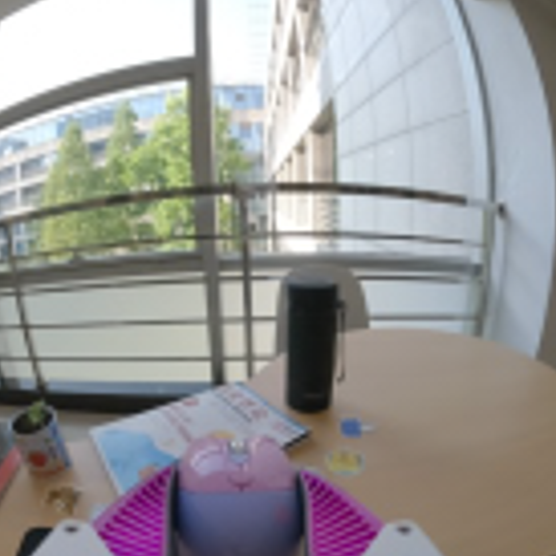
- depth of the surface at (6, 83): 1.47m
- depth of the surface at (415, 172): 2.22m
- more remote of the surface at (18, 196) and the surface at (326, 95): the surface at (326, 95)
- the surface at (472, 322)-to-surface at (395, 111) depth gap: 0.29m
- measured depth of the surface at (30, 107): 1.50m
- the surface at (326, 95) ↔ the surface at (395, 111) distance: 0.49m
